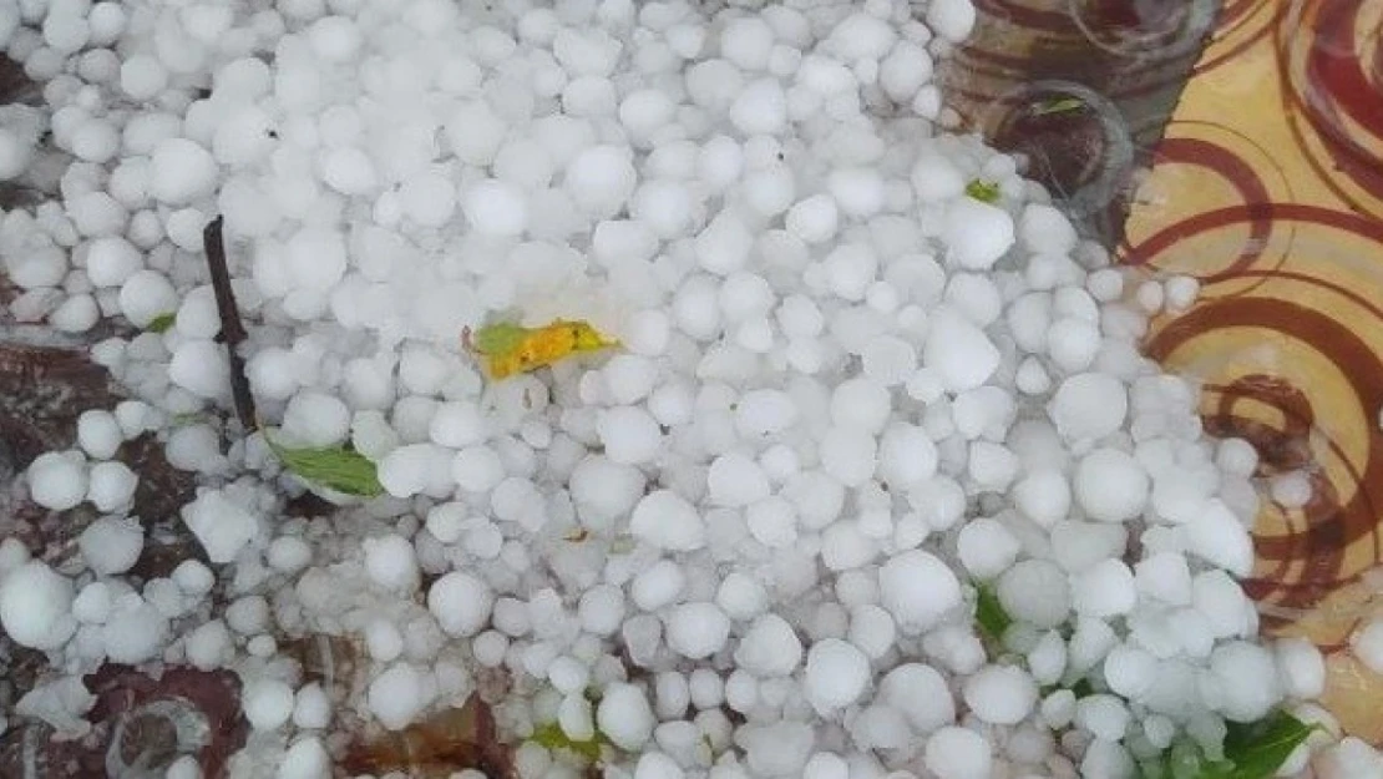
Prompt: Looking at this photo, what's the depth of the small hailstone at 917,590?
Options: 0.517 meters | 0.319 meters
Response: 0.517 meters

Prompt: Looking at this photo, what's the depth of point 150,379?
Options: 2.954 meters | 1.684 meters | 0.548 meters | 0.960 meters
Response: 0.548 meters

Prompt: Looking at this photo, what's the depth of the yellow leaf at 531,344?
Options: 0.867 meters | 0.534 meters
Response: 0.534 meters

